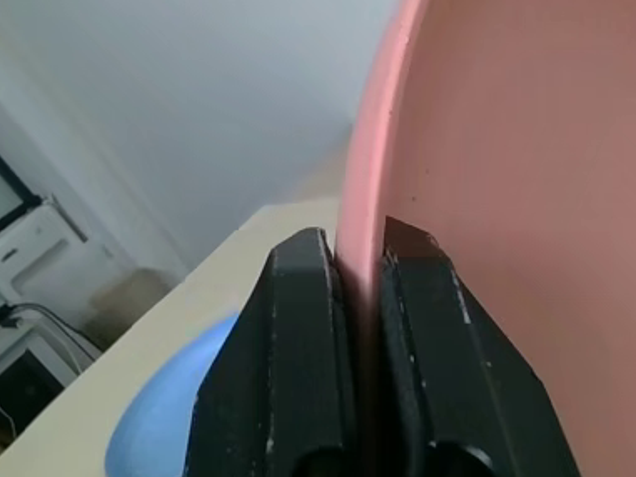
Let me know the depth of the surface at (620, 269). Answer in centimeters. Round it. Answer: Approximately 15cm.
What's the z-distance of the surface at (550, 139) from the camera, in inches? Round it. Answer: Somewhere near 6in.
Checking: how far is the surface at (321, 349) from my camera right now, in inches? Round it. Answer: It's about 3in away.
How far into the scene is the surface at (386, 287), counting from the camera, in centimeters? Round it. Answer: Depth: 7cm.
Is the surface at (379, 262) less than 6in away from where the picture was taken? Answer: Yep
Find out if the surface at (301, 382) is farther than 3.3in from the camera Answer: Nope
